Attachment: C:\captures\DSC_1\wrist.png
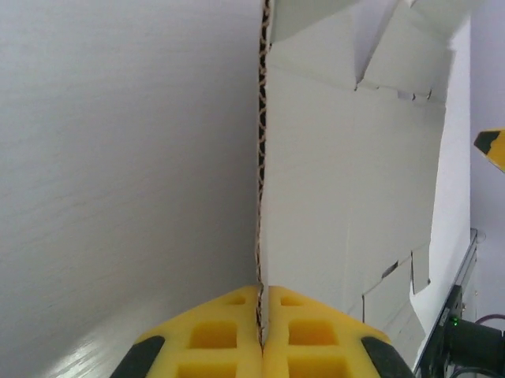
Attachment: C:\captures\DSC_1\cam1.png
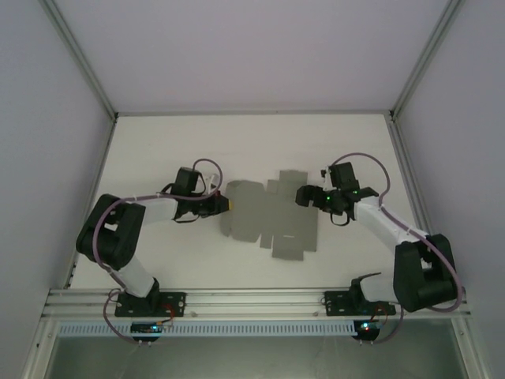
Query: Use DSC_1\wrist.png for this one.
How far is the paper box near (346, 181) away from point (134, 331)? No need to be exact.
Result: 14 centimeters.
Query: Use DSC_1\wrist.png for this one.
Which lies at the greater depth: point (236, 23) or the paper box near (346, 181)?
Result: The paper box near (346, 181).
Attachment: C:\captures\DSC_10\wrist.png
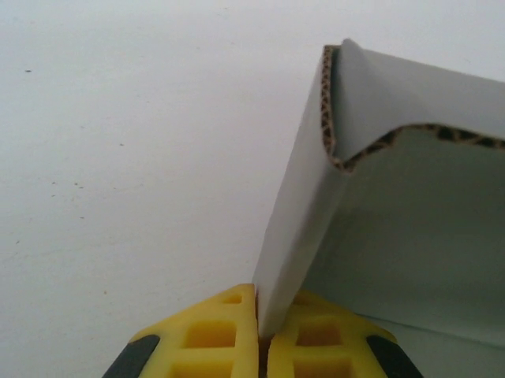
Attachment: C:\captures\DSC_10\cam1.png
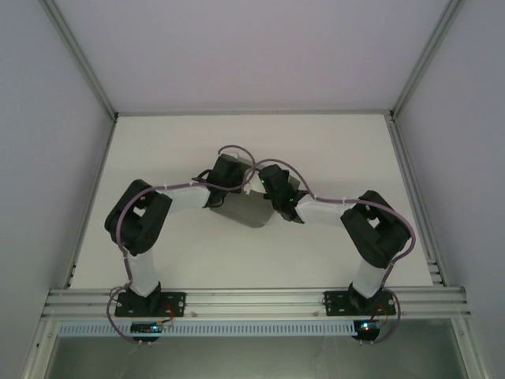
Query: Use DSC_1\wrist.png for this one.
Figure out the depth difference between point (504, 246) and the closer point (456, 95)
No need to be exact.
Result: 14 centimeters.
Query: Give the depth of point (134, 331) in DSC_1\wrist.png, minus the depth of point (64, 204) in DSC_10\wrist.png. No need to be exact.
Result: -4 centimeters.
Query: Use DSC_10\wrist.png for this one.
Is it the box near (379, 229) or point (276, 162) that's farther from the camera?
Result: Point (276, 162).
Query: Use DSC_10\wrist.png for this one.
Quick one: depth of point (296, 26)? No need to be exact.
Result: 18 centimeters.
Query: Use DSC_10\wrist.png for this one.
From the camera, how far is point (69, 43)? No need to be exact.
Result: 16 centimeters.
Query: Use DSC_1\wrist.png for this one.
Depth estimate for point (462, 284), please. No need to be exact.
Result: 53 centimeters.
